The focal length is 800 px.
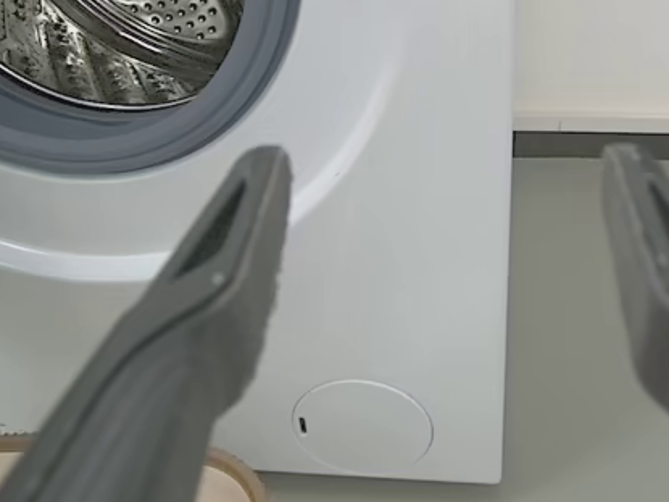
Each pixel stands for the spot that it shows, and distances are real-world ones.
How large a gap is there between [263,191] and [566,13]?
1.010 m

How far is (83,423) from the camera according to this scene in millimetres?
79

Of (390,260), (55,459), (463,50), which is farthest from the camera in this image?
(390,260)

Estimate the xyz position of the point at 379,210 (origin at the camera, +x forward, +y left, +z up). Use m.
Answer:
(0.537, -0.028, 0.028)

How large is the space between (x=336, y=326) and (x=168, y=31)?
0.470m

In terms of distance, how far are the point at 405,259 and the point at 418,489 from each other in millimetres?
266

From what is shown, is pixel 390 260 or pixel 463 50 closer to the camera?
pixel 463 50

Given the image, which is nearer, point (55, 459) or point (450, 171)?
point (55, 459)

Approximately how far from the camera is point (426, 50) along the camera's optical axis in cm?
46.1

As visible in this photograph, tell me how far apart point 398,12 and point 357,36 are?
0.034 m

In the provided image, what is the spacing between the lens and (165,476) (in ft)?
0.261

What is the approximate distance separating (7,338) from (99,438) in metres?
0.645

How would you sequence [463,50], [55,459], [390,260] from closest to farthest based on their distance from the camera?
[55,459] → [463,50] → [390,260]

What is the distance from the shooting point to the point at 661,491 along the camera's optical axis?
69.7 centimetres

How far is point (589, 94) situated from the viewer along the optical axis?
1.074 m

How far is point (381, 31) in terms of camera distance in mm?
477

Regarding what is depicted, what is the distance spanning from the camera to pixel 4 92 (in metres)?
0.617

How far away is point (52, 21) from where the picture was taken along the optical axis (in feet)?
2.802

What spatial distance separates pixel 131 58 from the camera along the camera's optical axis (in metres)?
0.888

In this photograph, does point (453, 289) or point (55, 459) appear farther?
point (453, 289)

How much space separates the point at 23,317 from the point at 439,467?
1.151 ft

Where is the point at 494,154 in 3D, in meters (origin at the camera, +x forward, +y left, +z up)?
(0.493, -0.098, 0.061)

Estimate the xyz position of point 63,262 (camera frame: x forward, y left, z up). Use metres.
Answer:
(0.626, 0.201, -0.006)
